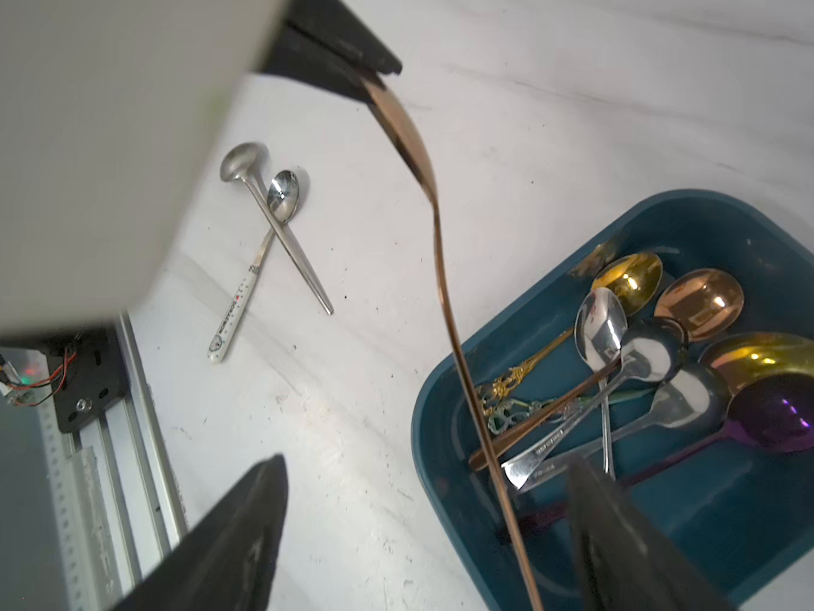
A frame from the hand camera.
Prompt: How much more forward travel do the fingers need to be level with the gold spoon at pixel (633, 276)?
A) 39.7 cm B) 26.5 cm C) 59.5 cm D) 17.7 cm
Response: D) 17.7 cm

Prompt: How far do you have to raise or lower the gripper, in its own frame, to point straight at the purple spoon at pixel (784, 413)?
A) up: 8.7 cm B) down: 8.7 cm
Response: B) down: 8.7 cm

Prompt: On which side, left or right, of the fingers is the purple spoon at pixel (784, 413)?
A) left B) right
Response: B) right

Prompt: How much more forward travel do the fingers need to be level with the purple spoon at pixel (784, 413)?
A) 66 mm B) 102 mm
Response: B) 102 mm

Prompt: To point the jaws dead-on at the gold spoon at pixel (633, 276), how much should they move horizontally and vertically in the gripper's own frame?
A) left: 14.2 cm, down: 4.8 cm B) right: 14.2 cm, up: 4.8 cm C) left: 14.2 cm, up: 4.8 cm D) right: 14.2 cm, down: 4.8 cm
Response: D) right: 14.2 cm, down: 4.8 cm

